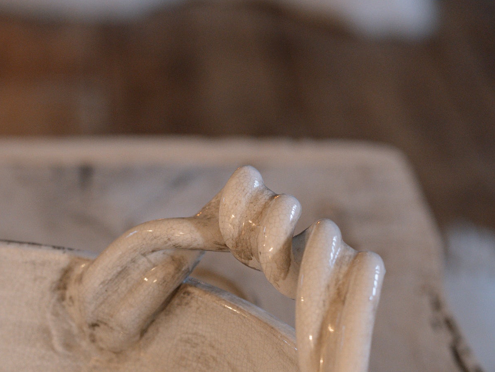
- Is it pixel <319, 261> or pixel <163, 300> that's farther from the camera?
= pixel <163, 300>
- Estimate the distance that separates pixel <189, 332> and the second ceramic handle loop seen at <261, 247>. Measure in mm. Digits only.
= 72
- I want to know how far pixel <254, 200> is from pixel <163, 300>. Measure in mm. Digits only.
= 64
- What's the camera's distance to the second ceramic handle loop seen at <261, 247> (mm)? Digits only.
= 491
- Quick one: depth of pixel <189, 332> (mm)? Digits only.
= 553
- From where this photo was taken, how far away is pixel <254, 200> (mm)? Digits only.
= 504
